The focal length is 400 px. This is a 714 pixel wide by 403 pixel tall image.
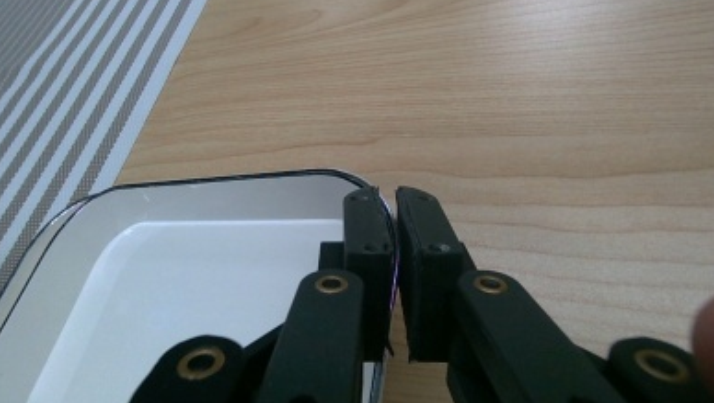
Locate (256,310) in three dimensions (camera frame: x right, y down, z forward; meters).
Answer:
(-0.034, 0.037, 0.137)

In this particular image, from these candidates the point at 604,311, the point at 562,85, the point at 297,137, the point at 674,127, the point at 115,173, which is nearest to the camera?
the point at 604,311

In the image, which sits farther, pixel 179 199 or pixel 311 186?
pixel 179 199

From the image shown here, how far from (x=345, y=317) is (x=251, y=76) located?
0.625 ft

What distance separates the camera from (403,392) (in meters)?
0.12

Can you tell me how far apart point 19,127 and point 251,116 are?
0.590 feet

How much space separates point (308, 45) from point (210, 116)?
0.07m

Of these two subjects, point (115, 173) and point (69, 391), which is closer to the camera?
point (69, 391)

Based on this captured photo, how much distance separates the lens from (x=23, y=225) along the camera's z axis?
21.3 cm

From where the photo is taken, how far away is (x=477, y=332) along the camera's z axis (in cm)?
6.1

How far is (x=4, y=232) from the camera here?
0.702 ft

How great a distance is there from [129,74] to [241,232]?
0.17 meters

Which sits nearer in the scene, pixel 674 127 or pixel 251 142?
pixel 674 127

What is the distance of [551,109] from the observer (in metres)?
0.16

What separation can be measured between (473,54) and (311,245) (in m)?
0.12

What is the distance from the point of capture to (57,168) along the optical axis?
229 millimetres

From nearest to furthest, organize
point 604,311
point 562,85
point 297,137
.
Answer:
point 604,311
point 562,85
point 297,137

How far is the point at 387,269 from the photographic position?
0.08 metres

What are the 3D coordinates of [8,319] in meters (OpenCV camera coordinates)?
(-0.134, 0.045, 0.153)

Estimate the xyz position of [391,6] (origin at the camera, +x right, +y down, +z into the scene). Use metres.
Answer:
(0.019, -0.107, 0.218)

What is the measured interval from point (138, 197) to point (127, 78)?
0.410 feet

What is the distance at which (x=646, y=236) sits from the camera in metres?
0.13

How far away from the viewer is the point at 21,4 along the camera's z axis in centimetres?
36.4
